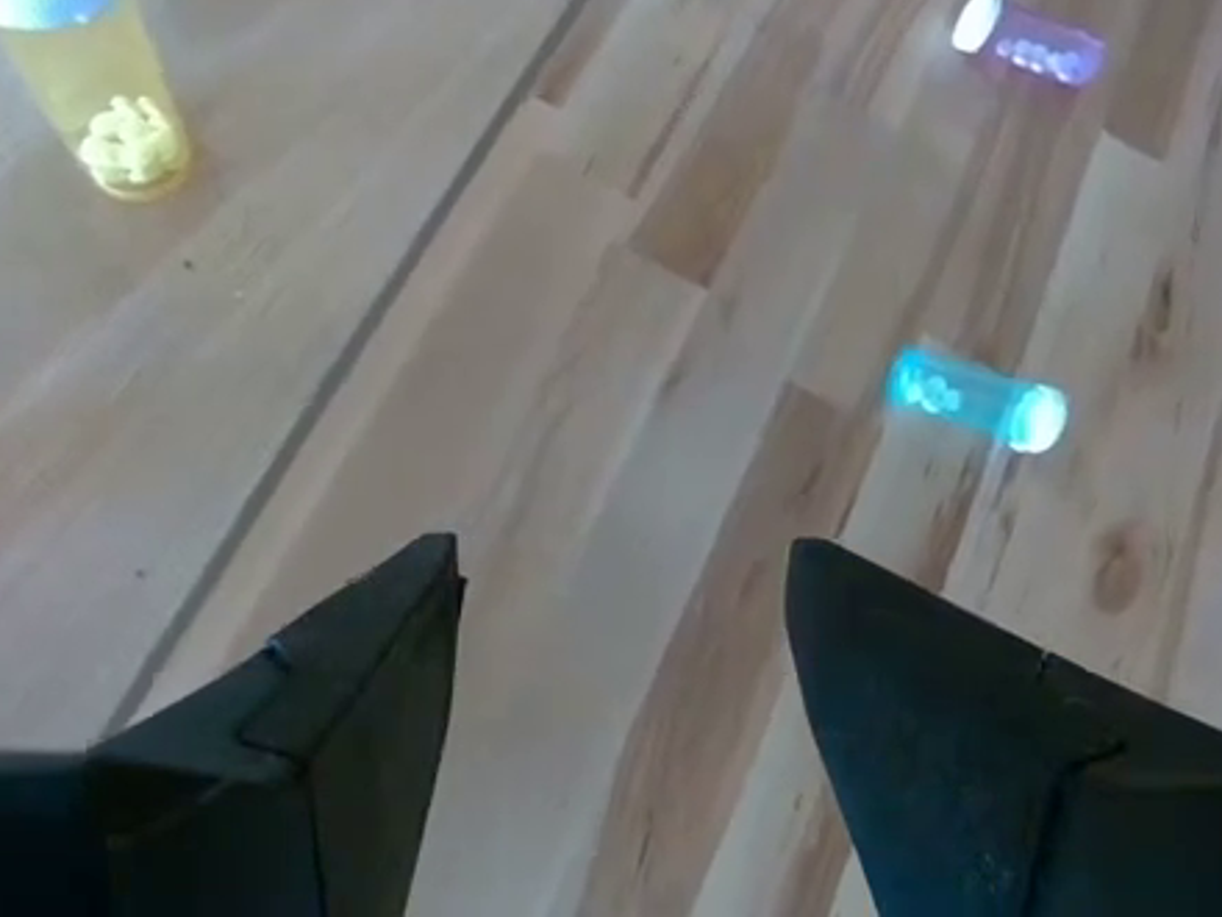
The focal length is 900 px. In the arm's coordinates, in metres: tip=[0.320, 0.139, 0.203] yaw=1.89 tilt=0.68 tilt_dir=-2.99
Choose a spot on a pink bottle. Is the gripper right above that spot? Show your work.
Pink bottle: pixel (1006, 31)
Going straight down, the gripper lands at: (509, 677)
Gap right in the image ~ 0.226 m
Gap up in the image ~ 0.286 m
Image right, in the arm's axes = (cos(yaw), sin(yaw)) = (cos(1.89), sin(1.89)) = (-0.314, 0.949)
Image up, in the arm's axes = (-sin(yaw), cos(yaw)) = (-0.949, -0.314)
Move = gap right * image right + gap up * image up = 0.226 * (-0.314, 0.949) + 0.286 * (-0.949, -0.314) = (-0.342, 0.125) m
Target = tip + move = (0.320, 0.139) + (-0.342, 0.125) = (-0.022, 0.264) m
Distance to move = sqrt((-0.342)**2 + 0.125**2) = 0.364 m
Lined up (within 0.02 m)? 0.364 >= 0.02, so no
